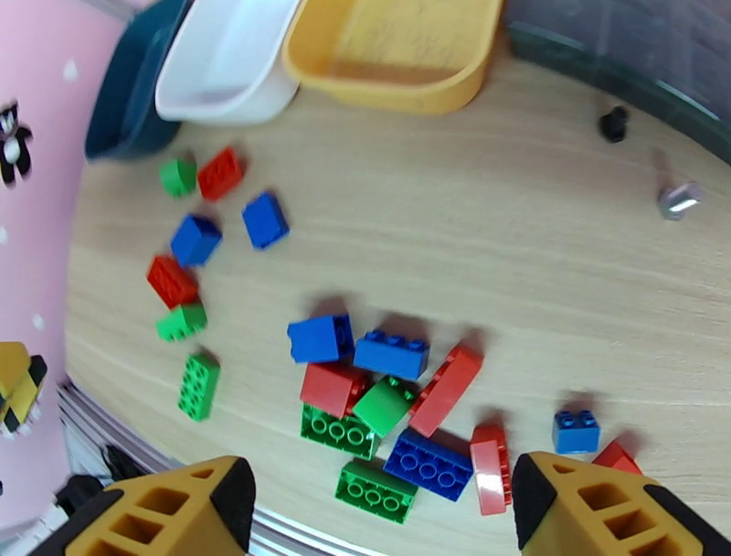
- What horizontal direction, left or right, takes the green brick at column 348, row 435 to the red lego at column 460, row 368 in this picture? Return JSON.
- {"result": "right"}
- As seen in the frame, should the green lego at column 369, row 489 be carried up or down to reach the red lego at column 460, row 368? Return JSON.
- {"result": "up"}
